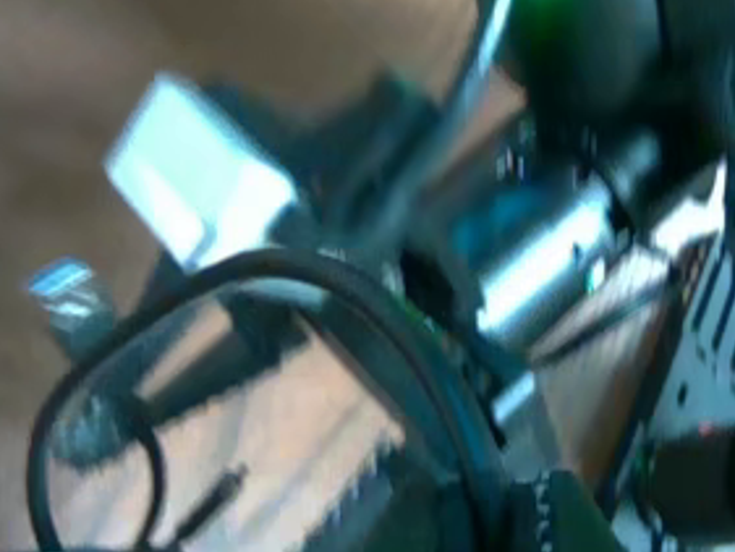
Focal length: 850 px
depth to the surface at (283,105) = 44.5 cm
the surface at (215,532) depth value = 36.7 cm
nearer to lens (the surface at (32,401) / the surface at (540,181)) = The surface at (540,181)
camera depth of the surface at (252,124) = 17.3 cm
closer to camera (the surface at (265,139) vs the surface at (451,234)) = The surface at (265,139)
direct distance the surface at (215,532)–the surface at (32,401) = 8.9 cm
